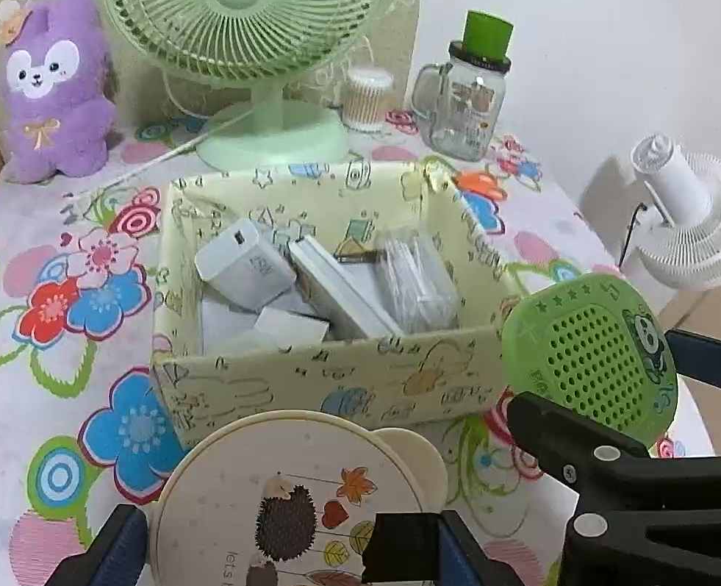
Query: How far into the scene is pixel x=148, y=65, counting from the camera? Answer in mm. Tell me briefly.
Result: Maybe 469 millimetres.
Query: Quick one: pixel x=273, y=101 or pixel x=459, y=487, which is farther out from the camera? Tell me briefly.
Result: Pixel x=273, y=101 is the more distant one.
Query: How far is pixel x=497, y=38 from me, looking through this camera? Answer in mm. Tell me briefly.
Result: Roughly 428 millimetres.
Query: In terms of depth, which comes first from the camera: pixel x=528, y=228 or pixel x=433, y=452? Tell me briefly.
Result: I'd say pixel x=433, y=452.
